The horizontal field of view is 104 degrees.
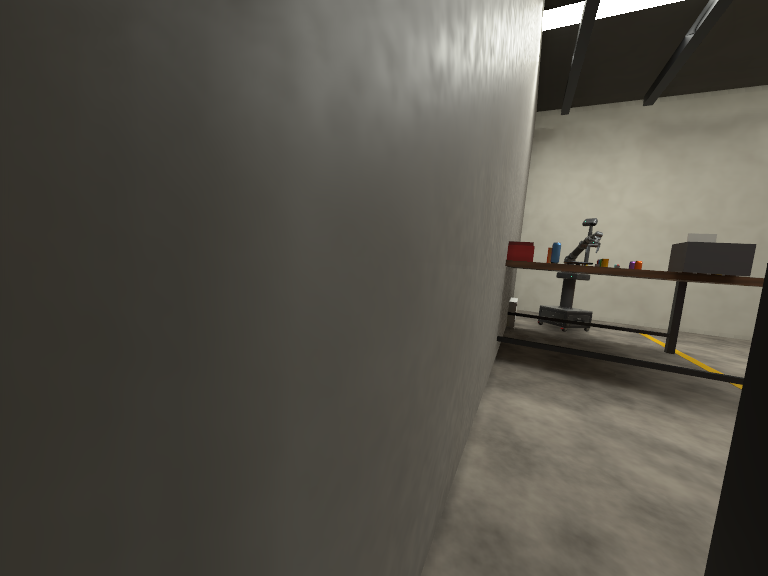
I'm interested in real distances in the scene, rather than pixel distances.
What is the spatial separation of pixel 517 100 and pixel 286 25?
6.476 ft

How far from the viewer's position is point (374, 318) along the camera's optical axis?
1.146ft

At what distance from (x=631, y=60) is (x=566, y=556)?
5.979 metres

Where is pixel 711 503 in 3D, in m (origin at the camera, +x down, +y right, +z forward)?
(0.794, 1.207, 1.106)

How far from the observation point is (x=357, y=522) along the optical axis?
37.2 centimetres

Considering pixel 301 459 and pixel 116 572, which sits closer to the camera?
pixel 116 572

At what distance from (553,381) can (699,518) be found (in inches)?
47.47

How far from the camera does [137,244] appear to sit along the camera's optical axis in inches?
5.09

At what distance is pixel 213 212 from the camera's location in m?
0.158

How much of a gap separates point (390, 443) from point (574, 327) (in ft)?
15.065

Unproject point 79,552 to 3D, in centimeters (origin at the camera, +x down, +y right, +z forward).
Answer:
(10.9, -12.5, 12.3)

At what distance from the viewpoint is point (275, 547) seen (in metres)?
0.236

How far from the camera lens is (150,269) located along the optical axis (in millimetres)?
135

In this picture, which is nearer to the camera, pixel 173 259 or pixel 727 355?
pixel 173 259

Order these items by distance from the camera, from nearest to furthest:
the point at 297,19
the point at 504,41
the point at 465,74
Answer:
the point at 297,19 < the point at 465,74 < the point at 504,41

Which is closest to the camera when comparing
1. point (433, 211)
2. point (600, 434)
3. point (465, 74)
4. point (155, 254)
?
point (155, 254)

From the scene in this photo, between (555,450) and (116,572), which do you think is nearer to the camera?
(116,572)

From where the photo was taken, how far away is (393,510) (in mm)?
499

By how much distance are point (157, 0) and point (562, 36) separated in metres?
5.463

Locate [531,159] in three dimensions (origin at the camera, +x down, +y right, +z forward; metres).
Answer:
(-2.509, 2.880, 5.858)

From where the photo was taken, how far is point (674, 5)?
332.7cm

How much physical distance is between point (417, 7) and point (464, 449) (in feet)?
4.732

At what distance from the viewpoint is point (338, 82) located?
240mm
